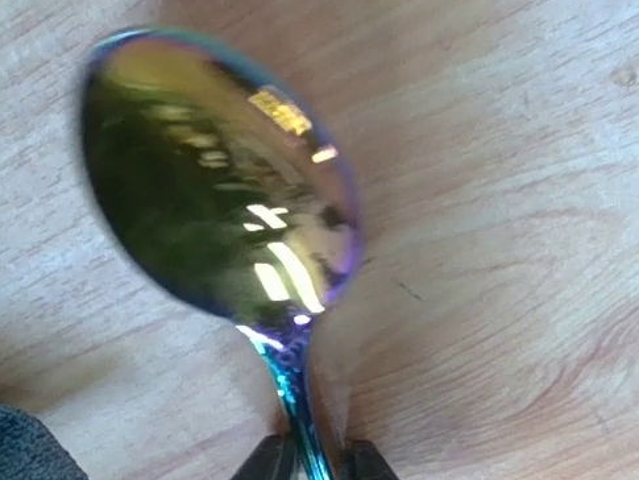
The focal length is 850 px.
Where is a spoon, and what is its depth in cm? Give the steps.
Location: (222, 177)
Endpoints: (202, 311), (357, 202)
Size in the image = √((357 - 202)² + (311 - 202)²) = 189 px
Real size ≈ 2.7 cm
Distance from the camera = focal length × real size / size in the image = 850 × 2.7 / 189 = 12.1 cm
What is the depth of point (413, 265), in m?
0.129
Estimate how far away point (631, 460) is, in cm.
14.8
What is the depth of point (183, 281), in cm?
12.2
